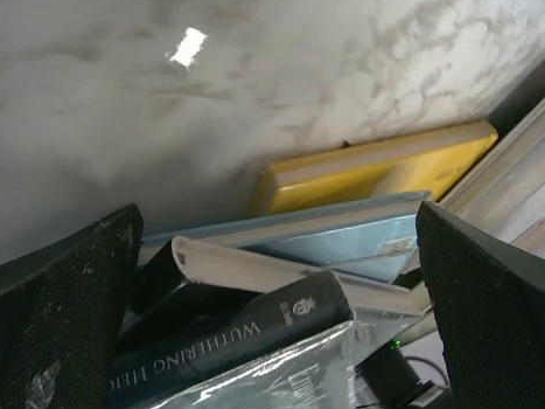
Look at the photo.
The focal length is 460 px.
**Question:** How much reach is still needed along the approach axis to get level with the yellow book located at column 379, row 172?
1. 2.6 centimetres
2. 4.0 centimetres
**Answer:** 2

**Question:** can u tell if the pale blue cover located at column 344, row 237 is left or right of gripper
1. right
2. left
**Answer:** 1

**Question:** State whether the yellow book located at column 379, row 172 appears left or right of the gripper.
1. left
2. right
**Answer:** 2

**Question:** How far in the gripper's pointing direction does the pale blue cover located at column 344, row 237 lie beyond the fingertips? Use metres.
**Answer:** 0.008 metres.

